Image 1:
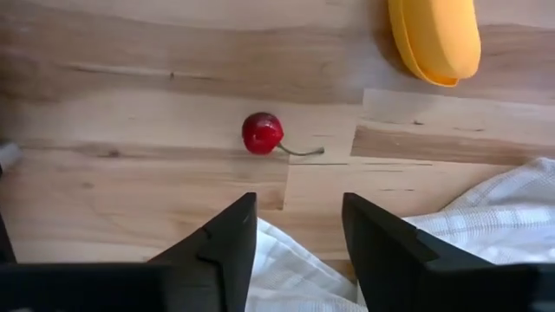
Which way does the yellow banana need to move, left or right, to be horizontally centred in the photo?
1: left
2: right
1
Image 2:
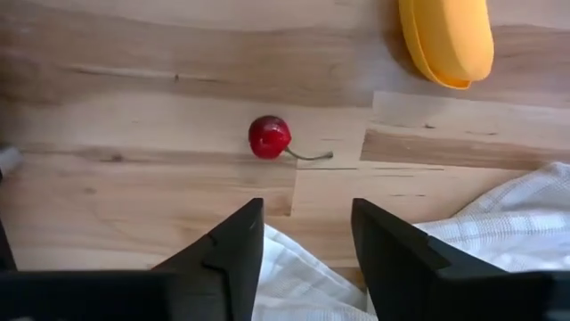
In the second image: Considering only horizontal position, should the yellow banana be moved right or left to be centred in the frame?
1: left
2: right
1
